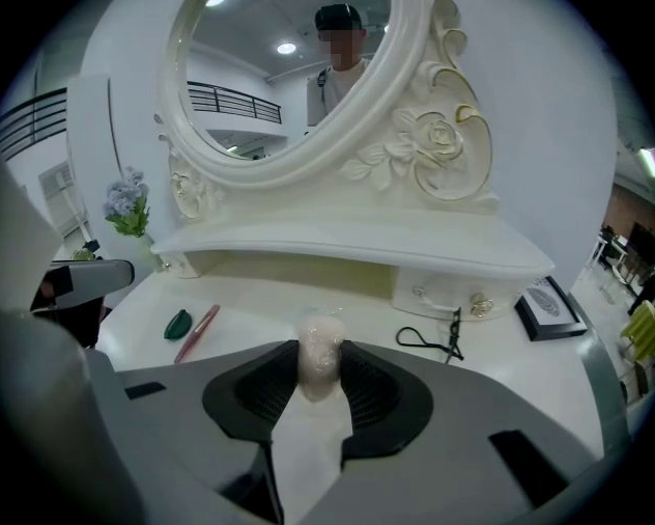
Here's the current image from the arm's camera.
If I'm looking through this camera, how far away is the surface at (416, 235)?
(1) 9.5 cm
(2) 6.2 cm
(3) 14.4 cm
(3) 14.4 cm
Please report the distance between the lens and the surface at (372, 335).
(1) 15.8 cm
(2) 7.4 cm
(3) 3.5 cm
(1) 15.8 cm
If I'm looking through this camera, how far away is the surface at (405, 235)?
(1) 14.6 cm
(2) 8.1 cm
(1) 14.6 cm
